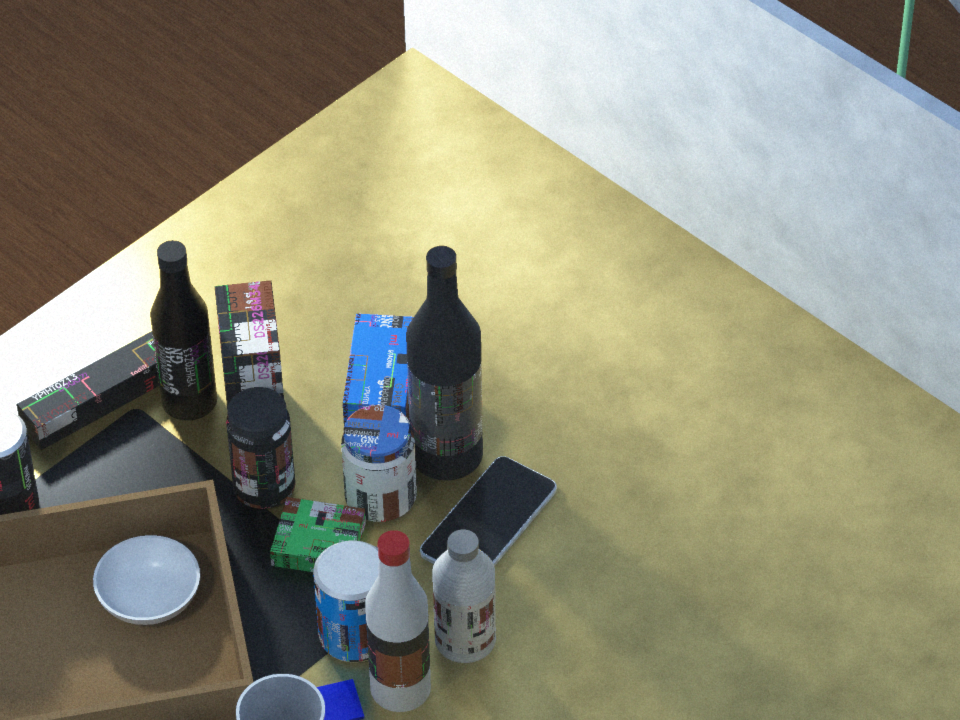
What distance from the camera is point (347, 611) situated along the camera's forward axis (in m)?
3.148

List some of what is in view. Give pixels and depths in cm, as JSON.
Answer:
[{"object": "box", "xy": [313, 531], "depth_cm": 329.4}]

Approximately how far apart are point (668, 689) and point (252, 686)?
421 mm

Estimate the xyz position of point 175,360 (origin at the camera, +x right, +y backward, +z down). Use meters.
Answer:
(-0.317, -3.356, 0.001)

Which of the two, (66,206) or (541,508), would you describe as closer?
(541,508)

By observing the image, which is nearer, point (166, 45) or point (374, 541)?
point (374, 541)

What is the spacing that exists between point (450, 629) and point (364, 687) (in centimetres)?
10.5

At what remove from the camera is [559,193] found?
3.645 meters

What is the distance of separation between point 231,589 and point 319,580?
0.317ft

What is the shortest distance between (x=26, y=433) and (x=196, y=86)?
1.833 metres

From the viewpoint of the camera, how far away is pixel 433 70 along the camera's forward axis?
3780mm

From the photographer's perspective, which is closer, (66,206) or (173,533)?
(173,533)

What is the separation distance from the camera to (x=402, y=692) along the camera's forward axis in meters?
3.152

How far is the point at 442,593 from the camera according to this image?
314.2 centimetres

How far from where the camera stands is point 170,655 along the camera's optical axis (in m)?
3.220

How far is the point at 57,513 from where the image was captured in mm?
3252

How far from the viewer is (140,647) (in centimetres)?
322.7

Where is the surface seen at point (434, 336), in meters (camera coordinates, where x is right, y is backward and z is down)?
(-0.045, -3.219, -0.023)
